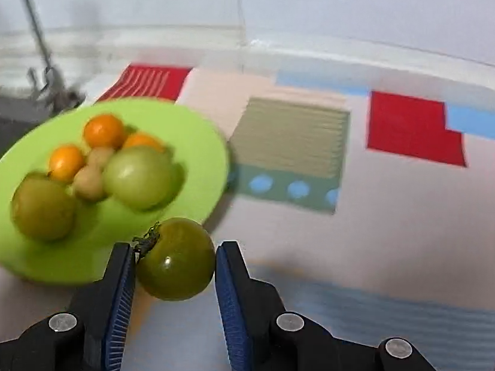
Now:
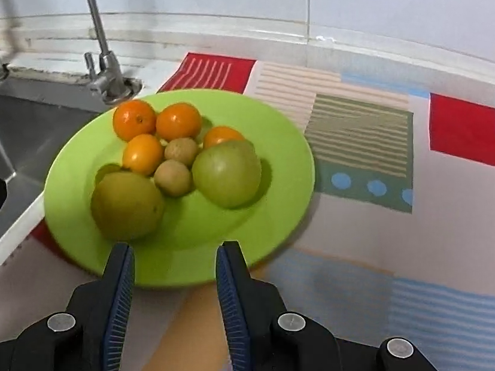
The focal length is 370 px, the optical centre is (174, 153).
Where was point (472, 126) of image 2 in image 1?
[416, 122]
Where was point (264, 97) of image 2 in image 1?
[195, 104]
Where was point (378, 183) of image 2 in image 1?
[301, 184]
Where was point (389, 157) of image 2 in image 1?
[318, 158]
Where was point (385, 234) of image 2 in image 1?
[302, 236]
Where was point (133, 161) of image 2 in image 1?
[57, 169]
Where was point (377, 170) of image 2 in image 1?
[303, 171]
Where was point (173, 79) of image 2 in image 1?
[112, 90]
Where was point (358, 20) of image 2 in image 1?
[292, 21]
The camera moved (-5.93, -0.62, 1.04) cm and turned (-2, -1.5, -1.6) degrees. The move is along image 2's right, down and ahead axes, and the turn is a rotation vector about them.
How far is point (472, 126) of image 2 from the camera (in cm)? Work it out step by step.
Same point in image 1: (416, 122)
Lens distortion: too large to triangulate
Depth by eye ≈ 28.7 cm
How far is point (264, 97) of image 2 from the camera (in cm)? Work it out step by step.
Same point in image 1: (195, 104)
Lens distortion: small
With the camera's turn undone = (195, 104) rotated by (2, 1.5, 1.6) degrees = (206, 91)
Shift in x = 206 − 264 = -58 px
Pixels from centre = 206 − 174 = 32 px
Depth = (focal length × move right − pixels from centre × move ahead) / shift = (370 × (-5.93) − 32 × 1.04) / (-58) = (-2194.1 − 33.28) / (-58) = -2227.38 / (-58) = 38.4 cm
